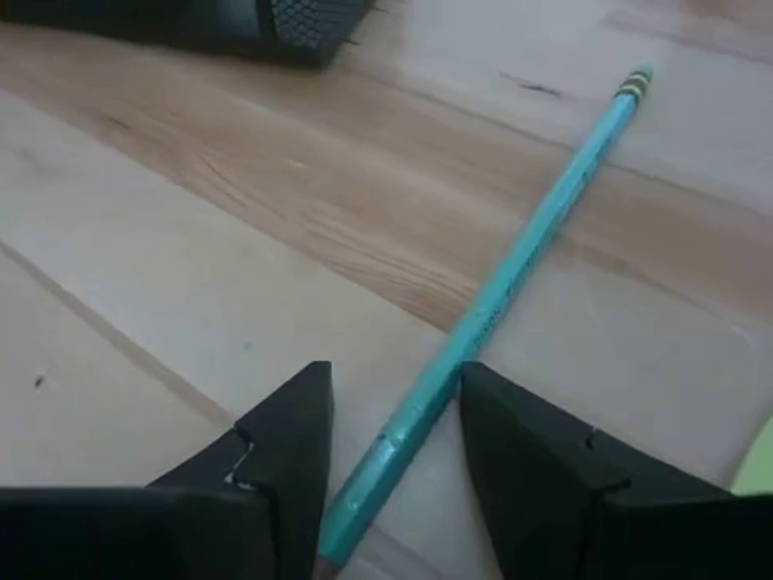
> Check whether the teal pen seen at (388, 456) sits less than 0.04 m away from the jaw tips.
yes
